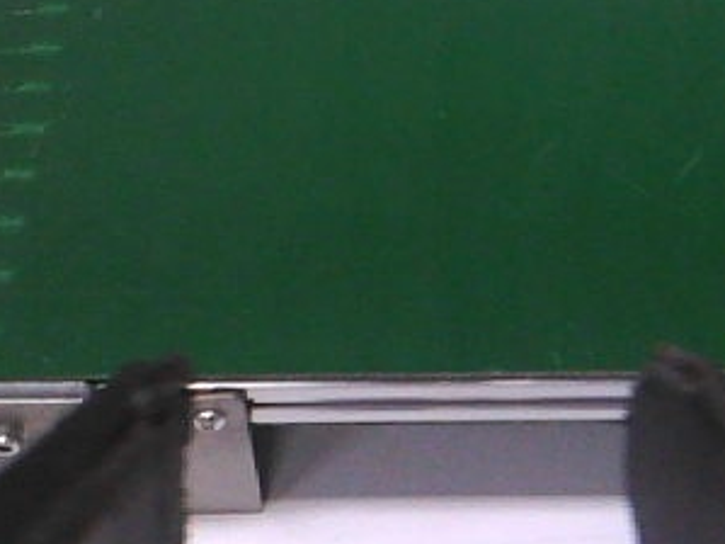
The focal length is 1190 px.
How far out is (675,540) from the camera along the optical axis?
0.109 m

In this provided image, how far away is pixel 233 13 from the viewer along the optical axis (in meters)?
0.339

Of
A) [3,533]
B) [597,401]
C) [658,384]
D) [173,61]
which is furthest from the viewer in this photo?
[173,61]

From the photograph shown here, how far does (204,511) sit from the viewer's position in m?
0.333

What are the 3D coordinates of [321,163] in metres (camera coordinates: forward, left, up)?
(0.310, 0.011, 0.028)

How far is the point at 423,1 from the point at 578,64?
49 mm

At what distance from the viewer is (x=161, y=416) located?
0.359 feet

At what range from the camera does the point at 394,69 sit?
32.7 centimetres

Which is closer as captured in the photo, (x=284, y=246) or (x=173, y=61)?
(x=284, y=246)

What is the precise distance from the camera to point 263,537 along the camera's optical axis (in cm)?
33.1

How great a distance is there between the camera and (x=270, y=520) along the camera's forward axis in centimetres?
33.3

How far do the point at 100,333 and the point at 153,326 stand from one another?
0.040 feet

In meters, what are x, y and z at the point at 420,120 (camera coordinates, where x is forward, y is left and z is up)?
(0.317, -0.016, 0.041)

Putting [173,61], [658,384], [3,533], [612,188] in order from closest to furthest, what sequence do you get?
[3,533]
[658,384]
[612,188]
[173,61]

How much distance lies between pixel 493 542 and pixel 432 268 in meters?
0.085

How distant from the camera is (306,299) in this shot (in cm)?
28.8

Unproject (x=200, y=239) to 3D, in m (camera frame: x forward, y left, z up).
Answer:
(0.298, 0.040, 0.008)

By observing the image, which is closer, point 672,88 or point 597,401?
point 597,401

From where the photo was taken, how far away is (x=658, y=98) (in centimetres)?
32.0

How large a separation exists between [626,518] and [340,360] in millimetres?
105

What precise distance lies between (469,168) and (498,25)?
5.2 cm

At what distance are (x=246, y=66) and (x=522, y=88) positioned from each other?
3.03 inches
